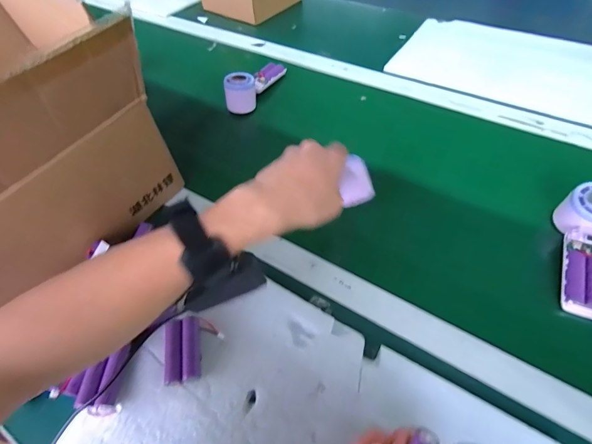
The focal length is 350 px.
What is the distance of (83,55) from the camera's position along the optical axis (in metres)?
0.308

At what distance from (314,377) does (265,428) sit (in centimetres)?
6.6

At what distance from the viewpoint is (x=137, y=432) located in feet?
1.111

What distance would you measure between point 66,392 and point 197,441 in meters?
0.149

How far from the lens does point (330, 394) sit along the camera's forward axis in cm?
35.1

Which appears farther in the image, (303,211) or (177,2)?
(177,2)

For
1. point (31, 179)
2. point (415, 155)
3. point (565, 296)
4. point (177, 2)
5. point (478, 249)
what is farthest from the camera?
point (177, 2)

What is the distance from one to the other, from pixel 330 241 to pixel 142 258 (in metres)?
0.398

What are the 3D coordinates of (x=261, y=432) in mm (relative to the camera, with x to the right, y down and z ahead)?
(-33, 202, 335)

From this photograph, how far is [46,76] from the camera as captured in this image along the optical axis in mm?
291

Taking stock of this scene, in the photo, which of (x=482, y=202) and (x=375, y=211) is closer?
(x=482, y=202)

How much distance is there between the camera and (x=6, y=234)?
344 millimetres

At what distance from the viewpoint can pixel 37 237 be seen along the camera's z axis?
0.376m

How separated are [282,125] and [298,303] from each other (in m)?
0.395

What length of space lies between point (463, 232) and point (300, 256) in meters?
0.285

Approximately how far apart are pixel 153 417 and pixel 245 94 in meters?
0.524

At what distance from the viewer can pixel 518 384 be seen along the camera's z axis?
0.364m

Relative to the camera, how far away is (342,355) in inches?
14.62

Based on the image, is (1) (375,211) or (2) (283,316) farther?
(1) (375,211)

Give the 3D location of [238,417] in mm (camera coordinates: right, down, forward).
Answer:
(-56, 192, 342)

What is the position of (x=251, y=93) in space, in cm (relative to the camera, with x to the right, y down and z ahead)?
(-8.2, -23.9, 64.6)

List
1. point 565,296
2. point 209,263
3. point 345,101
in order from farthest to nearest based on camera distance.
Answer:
point 345,101 → point 565,296 → point 209,263

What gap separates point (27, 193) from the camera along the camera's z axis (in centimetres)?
34.3
